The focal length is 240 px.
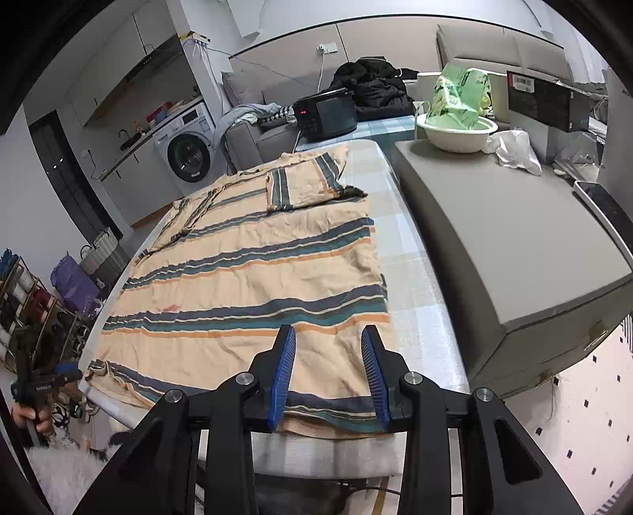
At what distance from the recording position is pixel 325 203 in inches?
15.40

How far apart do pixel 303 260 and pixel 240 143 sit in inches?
69.87

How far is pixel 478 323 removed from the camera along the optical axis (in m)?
0.176

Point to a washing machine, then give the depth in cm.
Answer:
(188,155), 189.7 cm

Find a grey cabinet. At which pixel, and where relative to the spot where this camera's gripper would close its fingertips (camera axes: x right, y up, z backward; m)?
(494, 237), offset (0.157, 0.067, -0.058)

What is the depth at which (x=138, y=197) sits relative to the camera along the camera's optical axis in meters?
2.238

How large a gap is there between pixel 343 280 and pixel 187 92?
9.425 ft

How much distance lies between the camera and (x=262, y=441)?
0.531ft

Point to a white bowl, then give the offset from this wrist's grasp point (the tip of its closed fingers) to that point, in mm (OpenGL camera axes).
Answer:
(454,134), offset (185, 234, -147)

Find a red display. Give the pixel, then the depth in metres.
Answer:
(303,112), 0.954 metres

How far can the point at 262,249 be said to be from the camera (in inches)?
13.55

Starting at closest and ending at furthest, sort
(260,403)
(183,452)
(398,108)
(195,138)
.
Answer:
(183,452) < (260,403) < (398,108) < (195,138)

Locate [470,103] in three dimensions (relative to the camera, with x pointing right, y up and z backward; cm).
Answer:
(21.6, 25.0, -25.0)

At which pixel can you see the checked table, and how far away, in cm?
[411, 285], 23.0 cm

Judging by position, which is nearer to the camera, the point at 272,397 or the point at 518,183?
the point at 272,397

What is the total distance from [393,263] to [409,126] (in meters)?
0.988

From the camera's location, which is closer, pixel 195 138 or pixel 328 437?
pixel 328 437

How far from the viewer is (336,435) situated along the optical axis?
0.152 m

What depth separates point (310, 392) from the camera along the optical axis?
0.180 m

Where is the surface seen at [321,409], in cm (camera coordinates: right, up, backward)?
(-0.4, -10.8, -16.7)

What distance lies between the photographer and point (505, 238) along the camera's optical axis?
0.182m

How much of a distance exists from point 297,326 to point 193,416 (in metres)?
0.175
